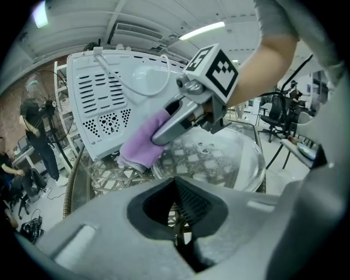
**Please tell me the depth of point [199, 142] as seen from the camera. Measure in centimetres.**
22.7 centimetres

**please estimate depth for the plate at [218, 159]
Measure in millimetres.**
165 millimetres

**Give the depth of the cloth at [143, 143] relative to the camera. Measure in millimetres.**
144 millimetres

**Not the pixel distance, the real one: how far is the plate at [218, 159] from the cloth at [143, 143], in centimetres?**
15.8 centimetres

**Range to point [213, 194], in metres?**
0.056 metres

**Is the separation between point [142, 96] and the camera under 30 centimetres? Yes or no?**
yes

